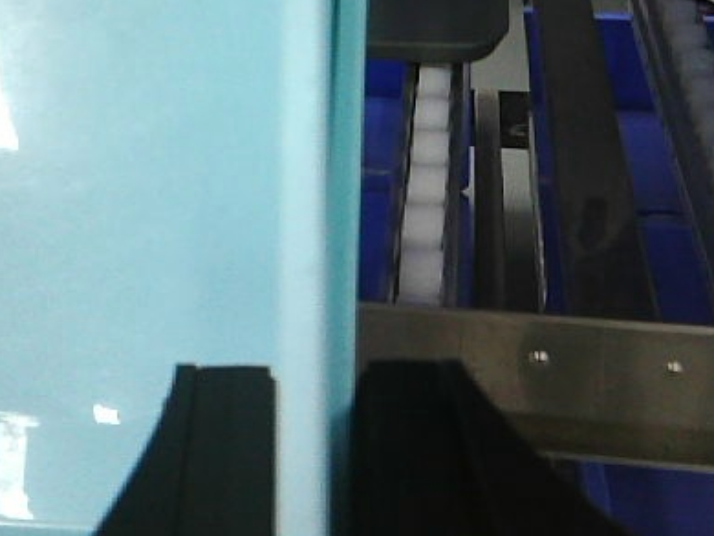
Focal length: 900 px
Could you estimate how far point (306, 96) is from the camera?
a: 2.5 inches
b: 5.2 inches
b

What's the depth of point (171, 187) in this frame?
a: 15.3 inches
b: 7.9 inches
b

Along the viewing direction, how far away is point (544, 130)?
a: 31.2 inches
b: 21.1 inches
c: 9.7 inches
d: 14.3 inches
b

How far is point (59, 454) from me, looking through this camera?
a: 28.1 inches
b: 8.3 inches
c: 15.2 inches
b

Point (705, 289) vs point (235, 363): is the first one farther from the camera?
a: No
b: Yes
b

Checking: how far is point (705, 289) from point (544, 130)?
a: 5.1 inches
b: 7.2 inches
a

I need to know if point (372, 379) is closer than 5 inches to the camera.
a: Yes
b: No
a

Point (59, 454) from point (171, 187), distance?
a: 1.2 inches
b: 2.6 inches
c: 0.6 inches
b

